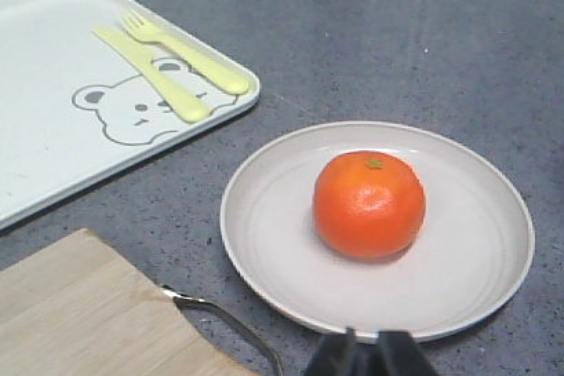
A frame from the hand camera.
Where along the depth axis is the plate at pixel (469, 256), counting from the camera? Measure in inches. About 17 in.
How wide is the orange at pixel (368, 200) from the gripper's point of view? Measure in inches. About 3 in.
